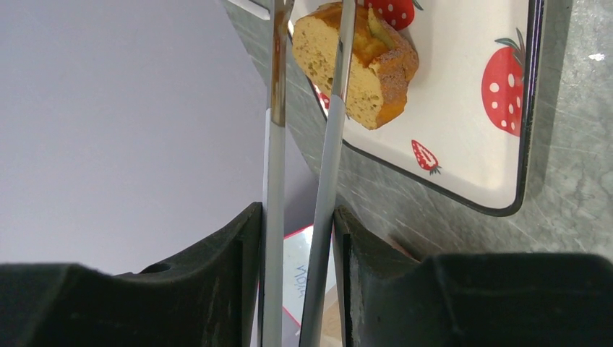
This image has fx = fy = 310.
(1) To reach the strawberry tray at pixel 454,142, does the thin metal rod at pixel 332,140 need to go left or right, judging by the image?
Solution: right
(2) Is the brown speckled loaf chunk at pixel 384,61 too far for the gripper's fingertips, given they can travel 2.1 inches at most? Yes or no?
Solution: yes
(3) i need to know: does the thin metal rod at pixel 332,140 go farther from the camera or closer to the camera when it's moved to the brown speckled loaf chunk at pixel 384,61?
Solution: farther
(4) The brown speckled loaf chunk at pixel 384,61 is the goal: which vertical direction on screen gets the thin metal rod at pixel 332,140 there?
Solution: up
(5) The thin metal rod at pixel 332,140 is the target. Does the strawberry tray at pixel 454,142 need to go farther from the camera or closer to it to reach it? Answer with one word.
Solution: closer
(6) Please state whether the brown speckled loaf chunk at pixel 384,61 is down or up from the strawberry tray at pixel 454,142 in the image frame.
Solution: up
